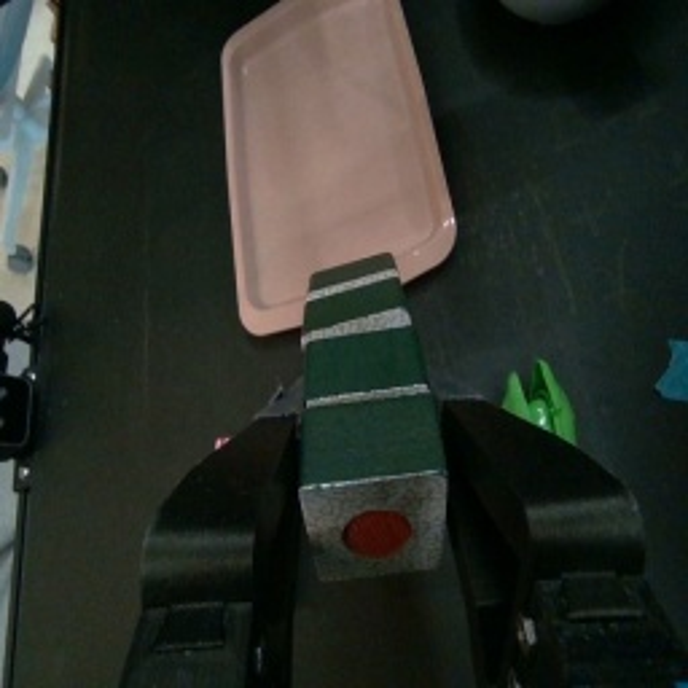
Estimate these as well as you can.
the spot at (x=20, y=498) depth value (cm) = 32
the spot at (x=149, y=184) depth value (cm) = 37
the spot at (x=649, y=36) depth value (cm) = 27
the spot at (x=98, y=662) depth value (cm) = 26
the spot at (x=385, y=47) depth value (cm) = 33
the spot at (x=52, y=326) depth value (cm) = 36
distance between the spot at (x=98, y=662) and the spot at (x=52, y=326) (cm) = 21
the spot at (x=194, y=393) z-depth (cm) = 29
